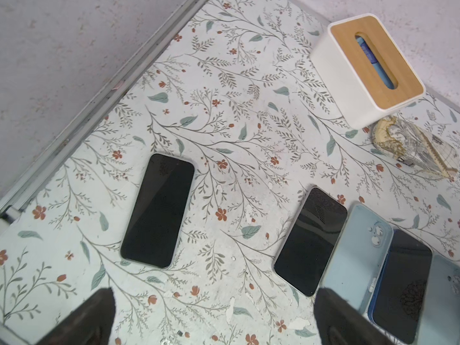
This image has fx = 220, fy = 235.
If the gripper's fingertips can travel only 50 centimetres, is the phone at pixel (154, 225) out of reach? Answer in JSON. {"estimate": false}
To bring the phone to the floral-print table cover at pixel (231, 103), is the motion to the right or to the left in the image? Answer in JSON. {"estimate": "right"}
Would 22 centimetres of travel straight ahead put the fingertips short of the floral-print table cover at pixel (231, 103)? Answer in JSON. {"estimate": true}
